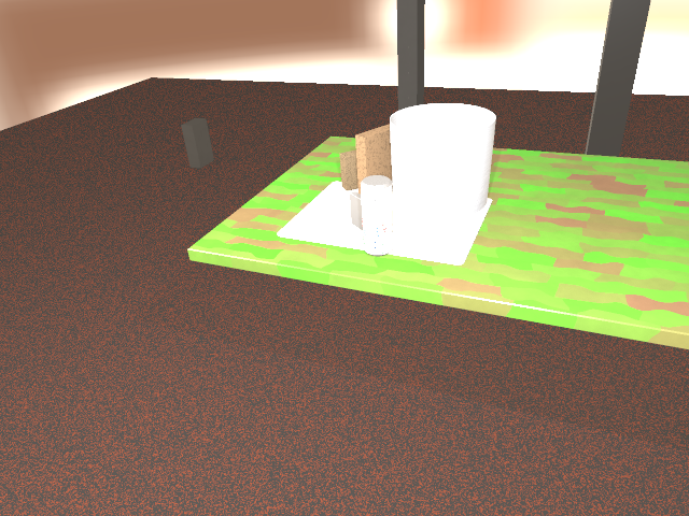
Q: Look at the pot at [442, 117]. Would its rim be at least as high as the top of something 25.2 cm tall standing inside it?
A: No.
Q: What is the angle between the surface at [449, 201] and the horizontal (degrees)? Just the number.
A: 88
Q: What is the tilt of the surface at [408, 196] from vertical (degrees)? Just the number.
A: 2
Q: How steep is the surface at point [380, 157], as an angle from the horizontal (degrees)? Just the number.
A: 90
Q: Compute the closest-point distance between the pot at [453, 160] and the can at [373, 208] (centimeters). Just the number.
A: 11.8
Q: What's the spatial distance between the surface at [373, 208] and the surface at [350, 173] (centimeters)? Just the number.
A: 30.5
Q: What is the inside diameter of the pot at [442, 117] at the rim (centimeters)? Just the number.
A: 20.0
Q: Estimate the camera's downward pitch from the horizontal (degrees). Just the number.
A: 31
